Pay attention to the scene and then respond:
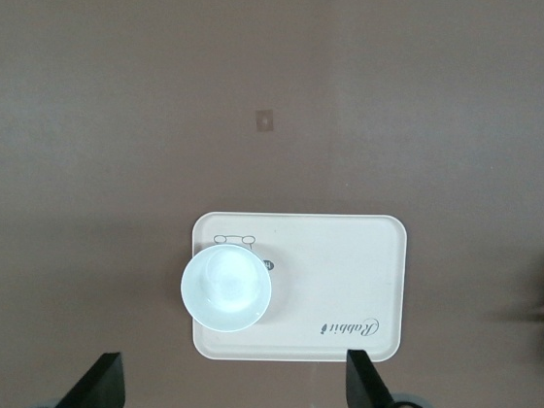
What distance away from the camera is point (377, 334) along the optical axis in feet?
1.830

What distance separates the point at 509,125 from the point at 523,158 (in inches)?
2.03

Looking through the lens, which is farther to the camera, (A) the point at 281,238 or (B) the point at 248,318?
(A) the point at 281,238

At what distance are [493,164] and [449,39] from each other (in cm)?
18.6

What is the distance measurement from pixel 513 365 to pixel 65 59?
79.3 cm

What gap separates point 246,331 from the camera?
55.3 cm

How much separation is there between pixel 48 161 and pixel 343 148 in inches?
16.58

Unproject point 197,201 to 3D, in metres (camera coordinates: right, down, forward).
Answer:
(-0.107, -0.003, 0.538)

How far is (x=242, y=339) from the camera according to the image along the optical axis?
1.815ft

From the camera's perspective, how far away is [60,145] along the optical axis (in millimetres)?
526

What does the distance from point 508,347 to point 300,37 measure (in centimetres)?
54.8

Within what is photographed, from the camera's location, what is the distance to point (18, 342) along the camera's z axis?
0.546 meters

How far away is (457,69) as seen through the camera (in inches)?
21.01

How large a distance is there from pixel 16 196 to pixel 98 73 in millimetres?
215

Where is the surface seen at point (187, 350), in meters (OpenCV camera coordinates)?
(-0.126, 0.220, 0.554)

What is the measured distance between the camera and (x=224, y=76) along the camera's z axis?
525mm

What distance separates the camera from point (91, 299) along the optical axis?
0.544 metres

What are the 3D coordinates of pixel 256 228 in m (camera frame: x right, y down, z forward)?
(-0.022, 0.036, 0.541)

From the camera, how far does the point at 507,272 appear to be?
55.9 cm

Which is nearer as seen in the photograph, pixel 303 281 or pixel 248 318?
pixel 248 318
